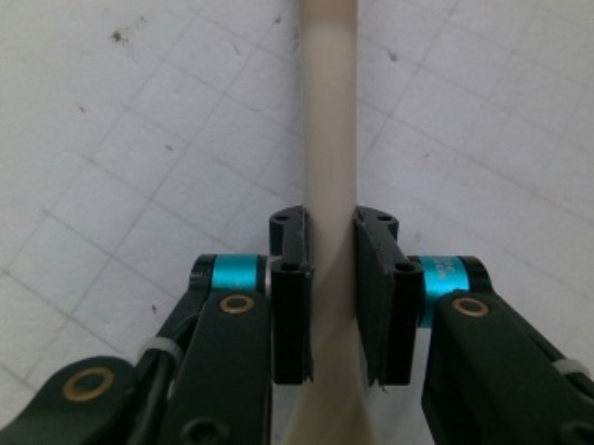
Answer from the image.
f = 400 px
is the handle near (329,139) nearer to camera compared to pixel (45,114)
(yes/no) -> yes
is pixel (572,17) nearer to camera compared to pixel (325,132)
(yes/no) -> no
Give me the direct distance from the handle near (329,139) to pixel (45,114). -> approx. 9.0 centimetres
